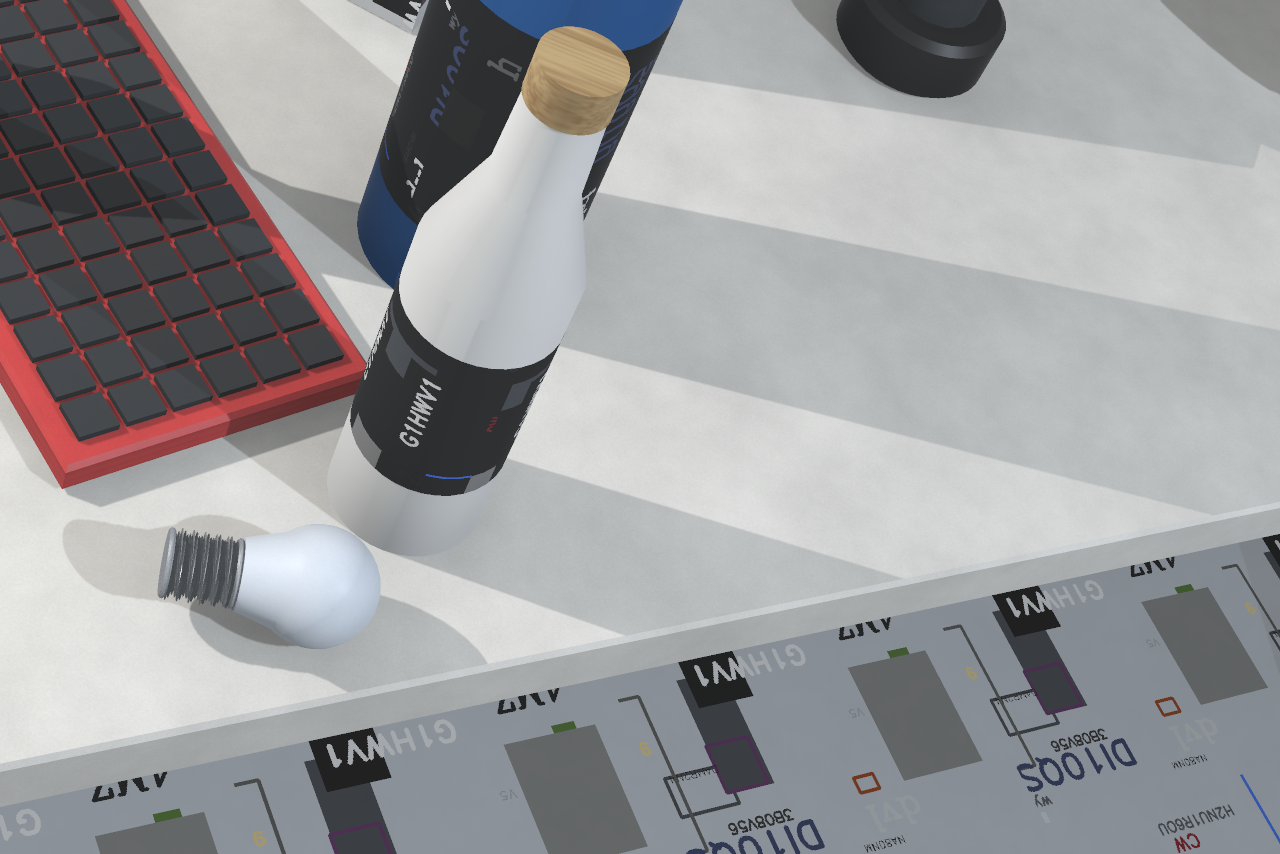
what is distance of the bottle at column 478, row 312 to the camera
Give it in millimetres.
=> 753 millimetres
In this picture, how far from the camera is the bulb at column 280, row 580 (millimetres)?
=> 791 millimetres
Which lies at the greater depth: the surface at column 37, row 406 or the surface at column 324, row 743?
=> The surface at column 324, row 743
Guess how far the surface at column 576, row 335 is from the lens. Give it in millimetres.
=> 952 millimetres
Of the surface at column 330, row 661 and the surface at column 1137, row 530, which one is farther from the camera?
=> The surface at column 1137, row 530
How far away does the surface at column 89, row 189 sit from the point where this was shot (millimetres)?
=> 896 millimetres
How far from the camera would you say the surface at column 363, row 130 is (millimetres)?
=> 984 millimetres
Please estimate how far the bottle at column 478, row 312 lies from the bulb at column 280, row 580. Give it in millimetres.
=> 121 millimetres
